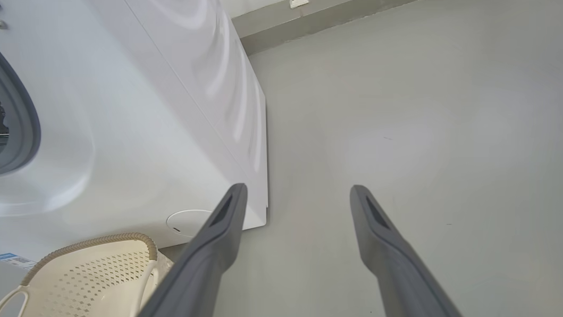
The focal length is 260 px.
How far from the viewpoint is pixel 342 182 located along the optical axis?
49.9 cm

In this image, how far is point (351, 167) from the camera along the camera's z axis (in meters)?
0.513

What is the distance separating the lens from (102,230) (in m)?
0.456

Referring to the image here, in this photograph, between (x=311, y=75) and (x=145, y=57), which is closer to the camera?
(x=145, y=57)

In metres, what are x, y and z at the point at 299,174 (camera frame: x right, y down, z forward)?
(0.038, 0.033, 0.550)

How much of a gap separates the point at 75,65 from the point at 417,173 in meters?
0.493

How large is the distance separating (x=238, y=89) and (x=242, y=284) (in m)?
0.349

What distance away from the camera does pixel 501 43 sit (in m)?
0.584

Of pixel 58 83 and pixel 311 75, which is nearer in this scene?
pixel 58 83

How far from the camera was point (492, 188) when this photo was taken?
390 millimetres

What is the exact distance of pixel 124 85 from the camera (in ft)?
0.833

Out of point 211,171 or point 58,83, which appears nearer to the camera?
point 58,83

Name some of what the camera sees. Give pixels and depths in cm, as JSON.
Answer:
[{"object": "darker grey skirting strip", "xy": [376, 5], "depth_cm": 87.5}]

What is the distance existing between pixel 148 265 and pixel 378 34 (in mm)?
841

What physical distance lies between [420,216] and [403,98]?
296 millimetres

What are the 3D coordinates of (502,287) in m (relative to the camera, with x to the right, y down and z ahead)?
(0.274, 0.161, 0.312)

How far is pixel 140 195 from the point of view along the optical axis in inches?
15.26

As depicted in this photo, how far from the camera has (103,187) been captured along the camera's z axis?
370mm
